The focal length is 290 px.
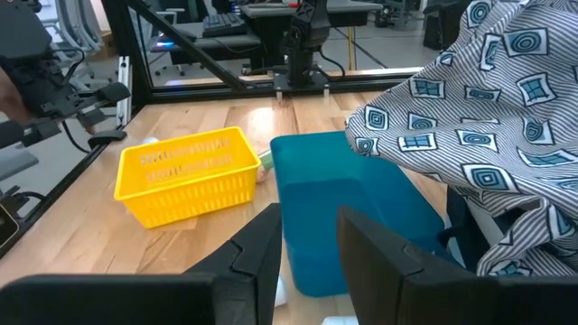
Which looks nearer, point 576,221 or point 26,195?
point 576,221

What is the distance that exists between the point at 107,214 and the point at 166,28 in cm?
41.5

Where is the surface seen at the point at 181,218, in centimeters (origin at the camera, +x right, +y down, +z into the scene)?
(-11.9, 6.0, 33.3)

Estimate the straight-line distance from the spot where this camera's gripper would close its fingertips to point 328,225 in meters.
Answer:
0.224

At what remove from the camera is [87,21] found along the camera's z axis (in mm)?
3366

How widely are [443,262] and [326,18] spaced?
614 millimetres

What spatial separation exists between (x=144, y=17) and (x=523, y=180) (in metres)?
0.665

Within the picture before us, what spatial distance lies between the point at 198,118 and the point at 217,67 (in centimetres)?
13.2

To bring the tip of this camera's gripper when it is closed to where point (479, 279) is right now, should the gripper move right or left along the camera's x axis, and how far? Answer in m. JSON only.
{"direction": "right", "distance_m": 0.017}

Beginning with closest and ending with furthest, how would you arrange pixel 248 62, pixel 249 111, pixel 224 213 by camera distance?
1. pixel 224 213
2. pixel 249 111
3. pixel 248 62

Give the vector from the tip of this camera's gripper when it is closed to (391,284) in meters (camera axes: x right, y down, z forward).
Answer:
(0.014, 0.009, -0.042)

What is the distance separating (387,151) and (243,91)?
21.80 inches

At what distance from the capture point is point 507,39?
153 millimetres

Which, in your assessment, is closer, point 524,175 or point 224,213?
point 524,175

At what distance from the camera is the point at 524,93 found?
6.07 inches

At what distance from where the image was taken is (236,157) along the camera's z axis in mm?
416

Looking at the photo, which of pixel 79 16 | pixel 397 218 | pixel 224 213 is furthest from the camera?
pixel 79 16

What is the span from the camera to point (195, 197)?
0.319 m

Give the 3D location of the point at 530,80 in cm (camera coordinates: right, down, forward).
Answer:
(12.9, -4.5, 15.3)

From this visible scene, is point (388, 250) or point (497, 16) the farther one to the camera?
point (497, 16)

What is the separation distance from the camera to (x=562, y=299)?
1.42 inches

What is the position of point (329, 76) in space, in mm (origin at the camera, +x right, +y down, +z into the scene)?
(100, -212, 691)

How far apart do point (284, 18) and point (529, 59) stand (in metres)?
0.912

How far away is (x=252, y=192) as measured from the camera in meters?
0.353

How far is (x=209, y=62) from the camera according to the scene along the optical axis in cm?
63.3

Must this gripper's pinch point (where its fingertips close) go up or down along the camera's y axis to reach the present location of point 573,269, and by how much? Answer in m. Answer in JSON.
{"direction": "down", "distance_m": 0.023}

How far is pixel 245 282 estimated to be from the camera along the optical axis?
47 millimetres
